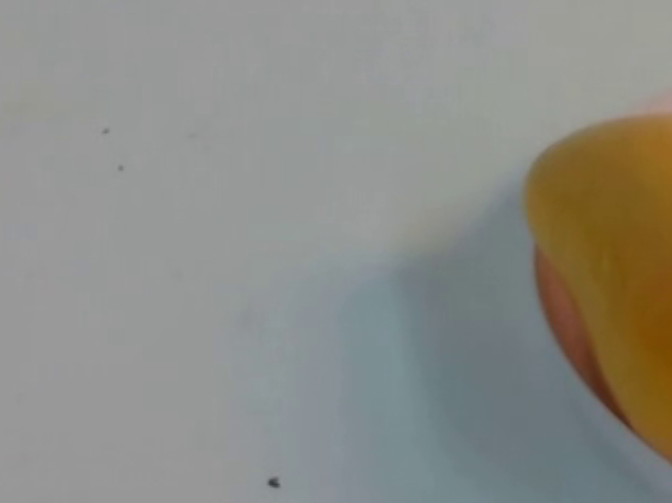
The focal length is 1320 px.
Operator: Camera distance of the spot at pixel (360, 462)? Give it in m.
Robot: Looks like 0.286 metres.
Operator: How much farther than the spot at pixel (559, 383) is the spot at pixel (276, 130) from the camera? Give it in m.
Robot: Depth difference is 0.086 metres.
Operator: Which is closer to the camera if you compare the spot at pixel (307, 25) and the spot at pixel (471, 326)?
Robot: The spot at pixel (471, 326) is closer.
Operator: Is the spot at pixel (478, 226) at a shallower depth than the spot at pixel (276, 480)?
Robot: no
